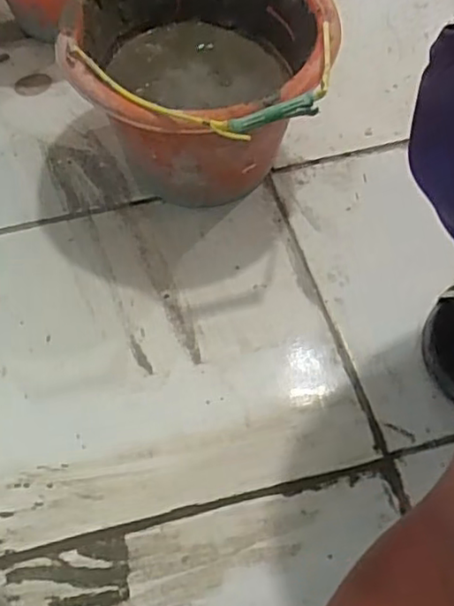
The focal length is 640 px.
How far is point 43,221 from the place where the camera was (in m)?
0.736

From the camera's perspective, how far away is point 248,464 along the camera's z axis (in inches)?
23.54

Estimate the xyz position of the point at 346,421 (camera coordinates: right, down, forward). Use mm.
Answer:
(111, 110, 621)

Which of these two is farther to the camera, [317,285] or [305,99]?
[317,285]

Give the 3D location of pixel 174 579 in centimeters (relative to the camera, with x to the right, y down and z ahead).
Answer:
(-4.5, 23.0, 55.2)

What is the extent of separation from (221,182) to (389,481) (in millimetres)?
342

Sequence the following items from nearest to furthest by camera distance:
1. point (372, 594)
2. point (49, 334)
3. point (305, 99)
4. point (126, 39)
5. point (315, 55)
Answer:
1. point (372, 594)
2. point (305, 99)
3. point (315, 55)
4. point (49, 334)
5. point (126, 39)

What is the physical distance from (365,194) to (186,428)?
0.346m

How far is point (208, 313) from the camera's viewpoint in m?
0.675

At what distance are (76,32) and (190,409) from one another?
417 mm

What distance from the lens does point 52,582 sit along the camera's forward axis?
0.548 m

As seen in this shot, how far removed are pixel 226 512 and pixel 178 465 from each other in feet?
0.192

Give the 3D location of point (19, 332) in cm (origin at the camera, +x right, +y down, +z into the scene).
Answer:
(-21.9, 3.1, 66.1)

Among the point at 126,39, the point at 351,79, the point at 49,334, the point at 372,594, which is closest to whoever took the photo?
the point at 372,594

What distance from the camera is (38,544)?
561 millimetres

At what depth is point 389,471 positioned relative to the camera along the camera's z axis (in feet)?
1.962

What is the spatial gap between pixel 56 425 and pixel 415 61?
678 millimetres

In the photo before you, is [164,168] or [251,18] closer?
[164,168]

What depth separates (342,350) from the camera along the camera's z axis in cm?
65.6

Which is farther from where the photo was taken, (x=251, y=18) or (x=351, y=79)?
(x=351, y=79)

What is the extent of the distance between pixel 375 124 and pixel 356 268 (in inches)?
8.85

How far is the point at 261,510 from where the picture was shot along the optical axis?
0.579 m

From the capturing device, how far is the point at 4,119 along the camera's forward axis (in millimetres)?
827
